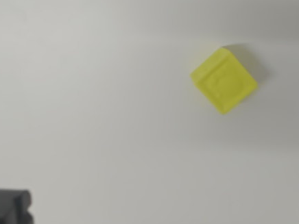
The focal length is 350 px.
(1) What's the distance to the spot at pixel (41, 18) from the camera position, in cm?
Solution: 43.7 centimetres
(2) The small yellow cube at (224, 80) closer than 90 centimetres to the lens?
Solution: Yes
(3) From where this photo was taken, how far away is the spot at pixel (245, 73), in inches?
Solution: 15.3 inches
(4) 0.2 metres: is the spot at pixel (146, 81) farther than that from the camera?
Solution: Yes
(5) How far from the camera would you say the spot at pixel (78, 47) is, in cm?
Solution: 44.3 centimetres
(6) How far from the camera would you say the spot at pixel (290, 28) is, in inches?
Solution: 16.5 inches
